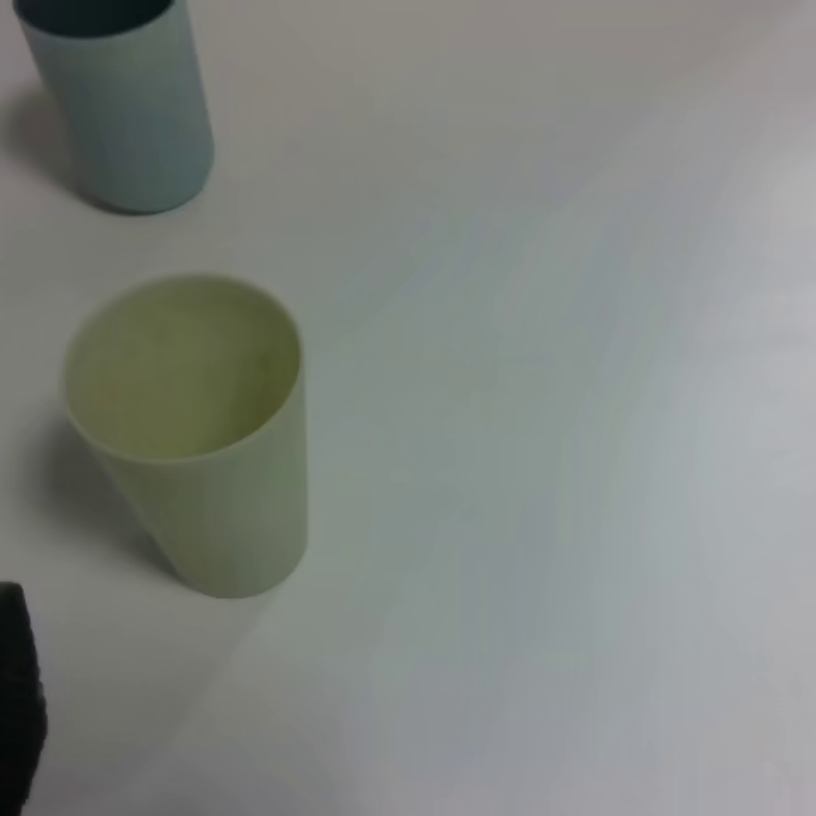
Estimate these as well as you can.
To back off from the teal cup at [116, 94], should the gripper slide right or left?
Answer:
right
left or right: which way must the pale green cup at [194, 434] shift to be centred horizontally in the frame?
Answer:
right
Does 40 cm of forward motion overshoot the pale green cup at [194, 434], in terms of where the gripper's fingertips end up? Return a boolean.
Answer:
true
